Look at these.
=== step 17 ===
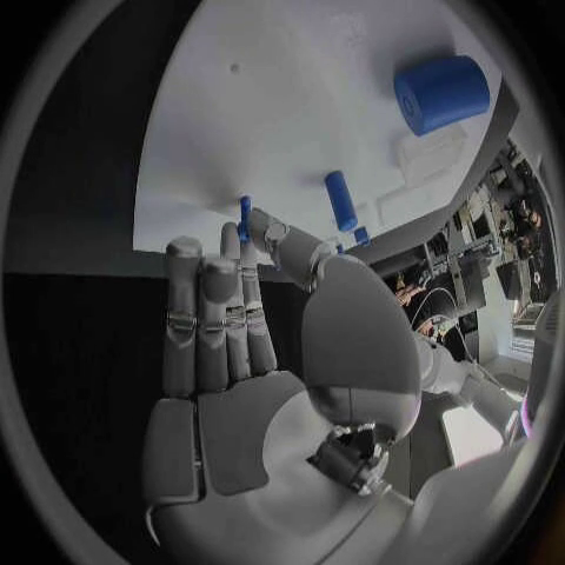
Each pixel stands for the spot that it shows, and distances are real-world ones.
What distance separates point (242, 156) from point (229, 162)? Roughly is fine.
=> 1 cm.
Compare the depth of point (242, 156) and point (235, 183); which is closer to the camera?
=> Point (242, 156).
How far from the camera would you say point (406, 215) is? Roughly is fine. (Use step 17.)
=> 22 cm.
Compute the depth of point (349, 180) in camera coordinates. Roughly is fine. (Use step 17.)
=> 14 cm.
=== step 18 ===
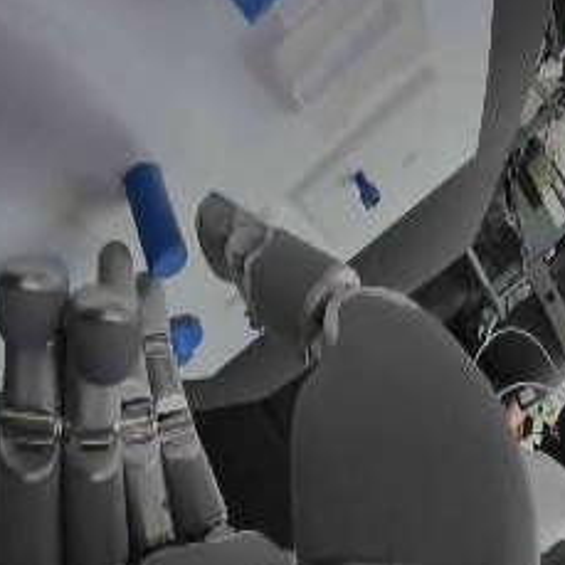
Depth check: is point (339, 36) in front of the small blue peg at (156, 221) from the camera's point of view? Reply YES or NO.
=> NO.
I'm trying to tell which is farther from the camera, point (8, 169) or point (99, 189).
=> Point (99, 189).
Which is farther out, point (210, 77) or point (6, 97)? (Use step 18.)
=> Point (210, 77).
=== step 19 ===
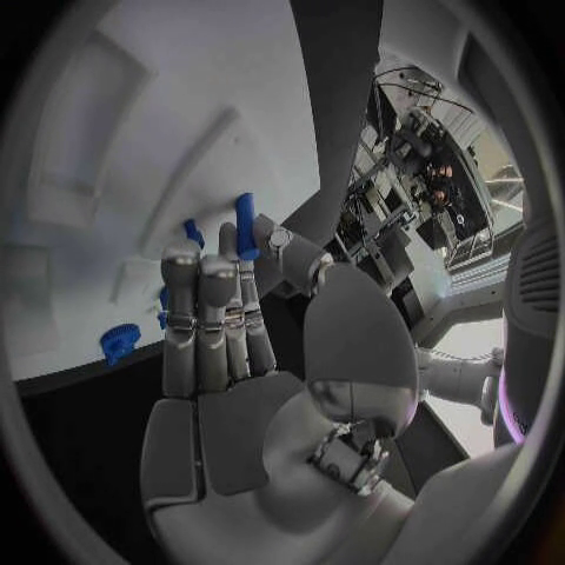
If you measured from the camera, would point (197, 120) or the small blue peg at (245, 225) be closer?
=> Point (197, 120).
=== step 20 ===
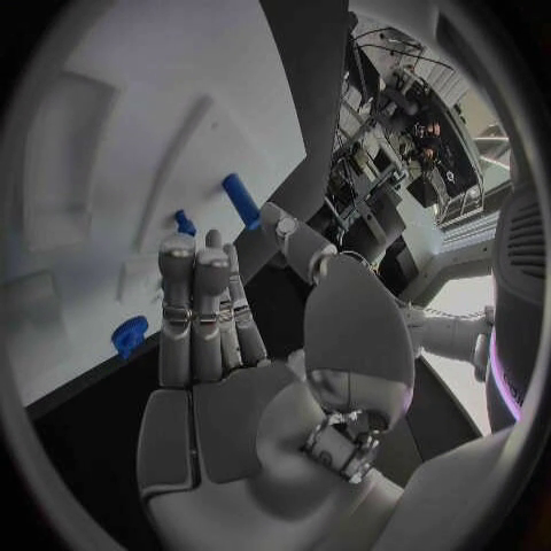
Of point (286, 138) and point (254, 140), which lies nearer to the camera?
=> Point (254, 140).
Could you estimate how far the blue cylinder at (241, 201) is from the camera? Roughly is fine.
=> 12 cm.
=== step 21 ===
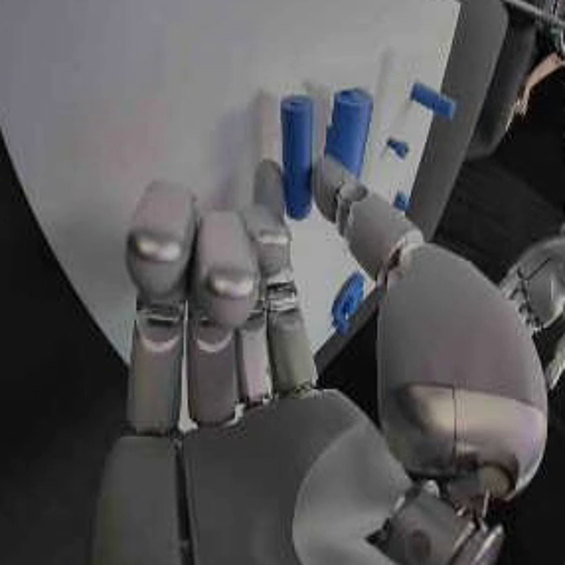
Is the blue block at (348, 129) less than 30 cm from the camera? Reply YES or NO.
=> YES.
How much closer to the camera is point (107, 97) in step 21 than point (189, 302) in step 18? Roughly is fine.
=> 17 cm.
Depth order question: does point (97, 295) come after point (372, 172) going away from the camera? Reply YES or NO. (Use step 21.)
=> NO.
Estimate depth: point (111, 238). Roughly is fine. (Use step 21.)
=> 11 cm.
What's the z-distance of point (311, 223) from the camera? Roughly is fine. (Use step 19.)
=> 31 cm.
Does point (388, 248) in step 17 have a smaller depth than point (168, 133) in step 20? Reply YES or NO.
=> NO.
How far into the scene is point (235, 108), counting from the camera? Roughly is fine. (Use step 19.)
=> 7 cm.
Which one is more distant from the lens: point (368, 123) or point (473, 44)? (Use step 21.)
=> Point (473, 44).
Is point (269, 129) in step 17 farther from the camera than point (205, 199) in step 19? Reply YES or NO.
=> NO.
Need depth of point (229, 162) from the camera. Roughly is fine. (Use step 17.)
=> 9 cm.
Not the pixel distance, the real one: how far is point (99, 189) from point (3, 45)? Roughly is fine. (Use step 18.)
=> 7 cm.
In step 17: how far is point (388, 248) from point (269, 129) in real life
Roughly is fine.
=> 53 cm.
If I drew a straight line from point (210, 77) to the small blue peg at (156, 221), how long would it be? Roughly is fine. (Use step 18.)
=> 5 cm.
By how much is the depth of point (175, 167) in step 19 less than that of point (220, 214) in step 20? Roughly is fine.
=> 9 cm.
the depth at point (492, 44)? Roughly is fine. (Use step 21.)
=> 32 cm.
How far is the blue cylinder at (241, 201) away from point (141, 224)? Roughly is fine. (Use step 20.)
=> 8 cm.
